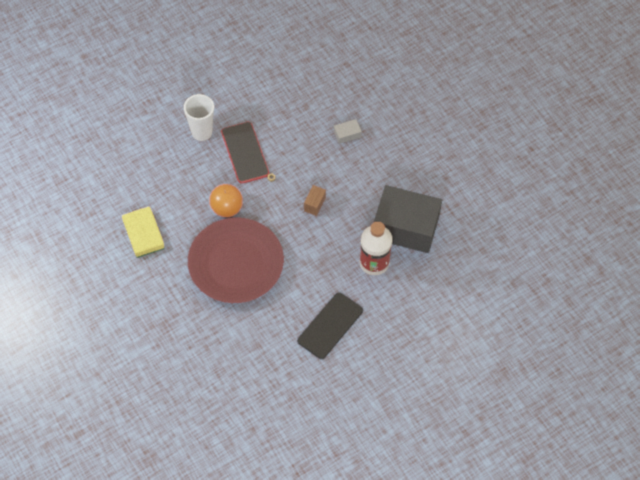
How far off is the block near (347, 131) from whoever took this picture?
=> 10.2 feet.
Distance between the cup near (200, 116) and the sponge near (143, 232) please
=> 1.0 feet.
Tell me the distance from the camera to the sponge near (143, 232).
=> 9.8 feet.
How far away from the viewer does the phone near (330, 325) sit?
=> 9.5 feet.
